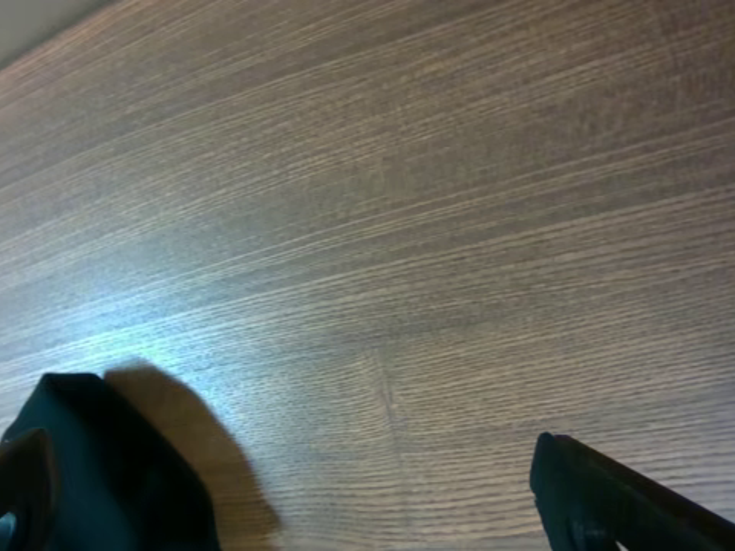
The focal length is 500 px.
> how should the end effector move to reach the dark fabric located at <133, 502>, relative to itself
Left 9.8 centimetres, down 16.4 centimetres and forward 12.9 centimetres.
